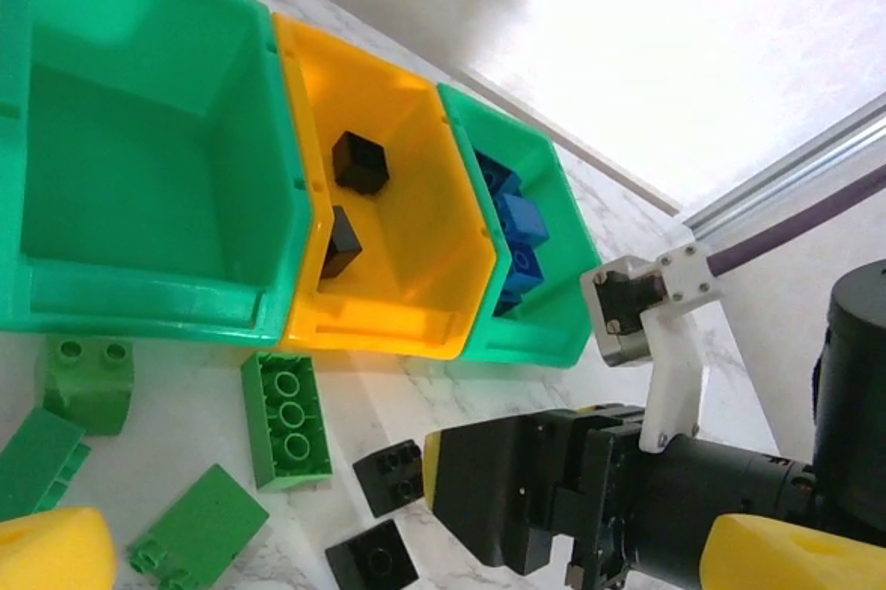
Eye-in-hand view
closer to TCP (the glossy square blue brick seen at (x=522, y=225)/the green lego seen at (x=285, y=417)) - The green lego
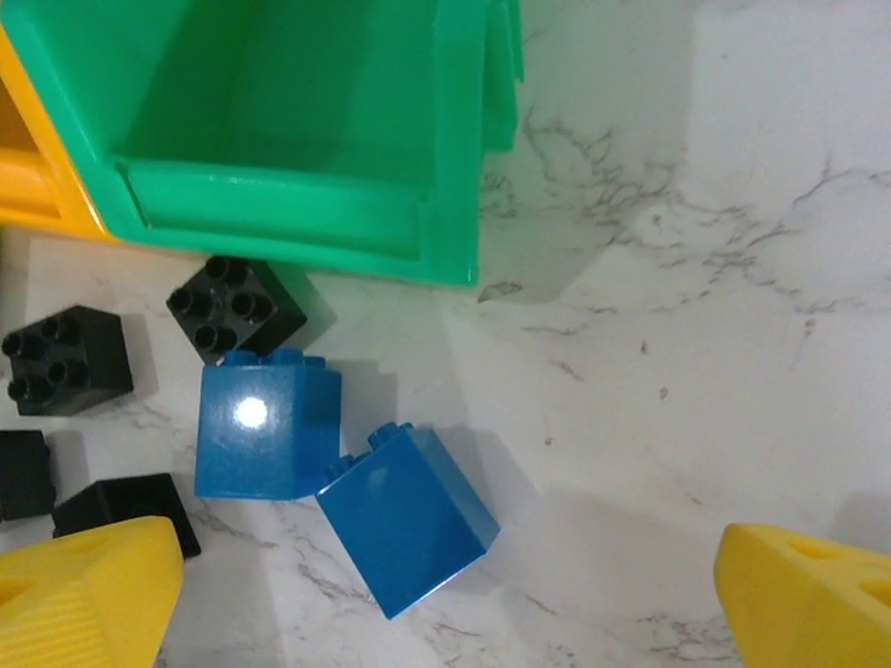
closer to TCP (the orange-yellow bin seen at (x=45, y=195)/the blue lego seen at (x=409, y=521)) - The blue lego
